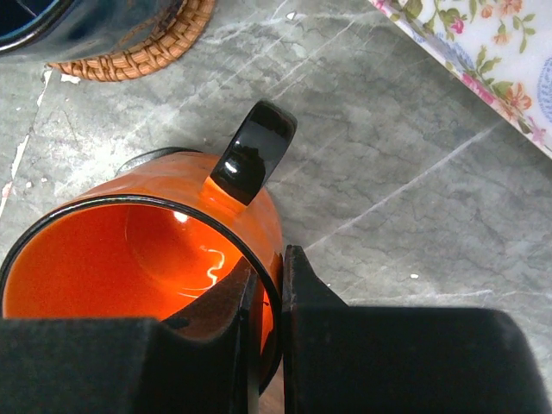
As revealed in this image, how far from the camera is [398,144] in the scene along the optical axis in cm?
18.2

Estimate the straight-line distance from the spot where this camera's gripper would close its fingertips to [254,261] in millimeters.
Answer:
43

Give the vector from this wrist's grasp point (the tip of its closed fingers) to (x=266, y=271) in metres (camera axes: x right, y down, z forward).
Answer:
(-0.003, 0.000, -0.043)

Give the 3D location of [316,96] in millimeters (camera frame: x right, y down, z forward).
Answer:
(19, -52, 176)

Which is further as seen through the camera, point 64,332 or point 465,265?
point 465,265

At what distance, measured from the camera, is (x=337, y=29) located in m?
0.17

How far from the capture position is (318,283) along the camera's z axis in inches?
3.91

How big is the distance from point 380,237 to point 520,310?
9.9 cm

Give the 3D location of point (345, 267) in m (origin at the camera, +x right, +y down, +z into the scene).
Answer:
(0.039, 0.034, 0.206)

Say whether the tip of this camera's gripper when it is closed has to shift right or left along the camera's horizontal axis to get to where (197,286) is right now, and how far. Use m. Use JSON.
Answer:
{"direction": "left", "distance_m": 0.037}

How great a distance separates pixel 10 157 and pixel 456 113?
0.22 metres

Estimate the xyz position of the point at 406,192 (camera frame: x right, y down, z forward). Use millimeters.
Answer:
(68, -7, 191)

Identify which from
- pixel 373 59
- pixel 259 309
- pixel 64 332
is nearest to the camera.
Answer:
pixel 64 332

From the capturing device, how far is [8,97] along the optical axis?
180 millimetres

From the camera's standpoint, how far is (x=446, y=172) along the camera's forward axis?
0.611 ft

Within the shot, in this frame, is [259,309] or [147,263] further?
[147,263]

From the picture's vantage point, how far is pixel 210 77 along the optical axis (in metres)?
0.17

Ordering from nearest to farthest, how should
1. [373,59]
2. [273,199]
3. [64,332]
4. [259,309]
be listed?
[64,332], [259,309], [373,59], [273,199]

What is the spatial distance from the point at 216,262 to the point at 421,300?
12.1 centimetres

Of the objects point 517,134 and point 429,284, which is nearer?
point 517,134

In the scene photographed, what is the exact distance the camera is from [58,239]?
0.13 m

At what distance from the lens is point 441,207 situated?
0.632 feet

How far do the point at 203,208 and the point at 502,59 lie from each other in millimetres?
152

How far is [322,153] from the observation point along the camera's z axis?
18.5 centimetres

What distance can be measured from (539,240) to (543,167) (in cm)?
4.1

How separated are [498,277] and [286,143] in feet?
0.55

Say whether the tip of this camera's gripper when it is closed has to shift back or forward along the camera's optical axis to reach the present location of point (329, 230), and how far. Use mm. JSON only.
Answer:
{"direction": "forward", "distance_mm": 50}
